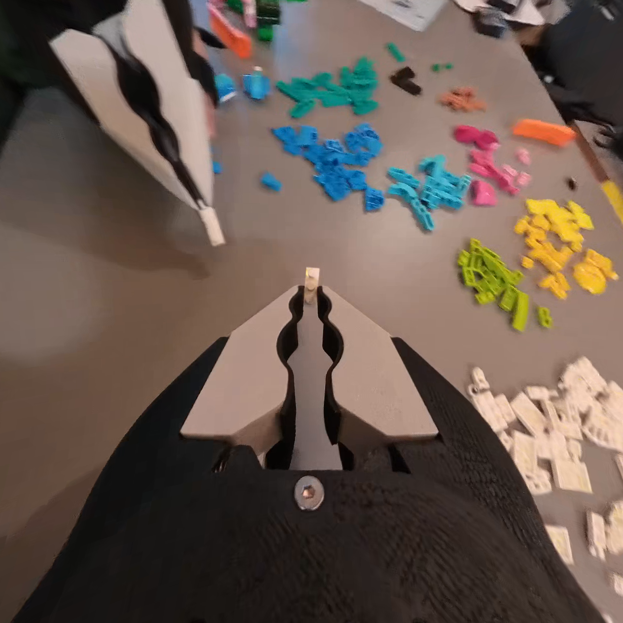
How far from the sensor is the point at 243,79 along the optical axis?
26.7 cm

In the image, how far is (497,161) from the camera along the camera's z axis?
0.953 ft

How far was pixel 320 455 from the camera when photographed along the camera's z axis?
0.518 ft

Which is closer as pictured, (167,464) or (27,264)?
(167,464)

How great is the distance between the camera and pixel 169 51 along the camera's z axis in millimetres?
140

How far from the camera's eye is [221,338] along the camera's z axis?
0.10m

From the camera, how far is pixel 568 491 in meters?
0.17

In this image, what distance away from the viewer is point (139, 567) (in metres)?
0.04

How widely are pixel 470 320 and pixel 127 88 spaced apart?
27.7cm

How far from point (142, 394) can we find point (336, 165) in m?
0.23

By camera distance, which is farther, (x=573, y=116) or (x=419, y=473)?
(x=573, y=116)

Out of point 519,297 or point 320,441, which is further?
point 519,297

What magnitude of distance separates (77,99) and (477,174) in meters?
0.33

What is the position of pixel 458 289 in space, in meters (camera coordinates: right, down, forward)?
(0.124, -0.019, 0.220)

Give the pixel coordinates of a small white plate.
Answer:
(311,279)

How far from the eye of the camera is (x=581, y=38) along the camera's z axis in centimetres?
41.9

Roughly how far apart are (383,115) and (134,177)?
0.26m

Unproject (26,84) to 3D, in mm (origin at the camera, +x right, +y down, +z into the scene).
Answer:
(-229, -182, 210)
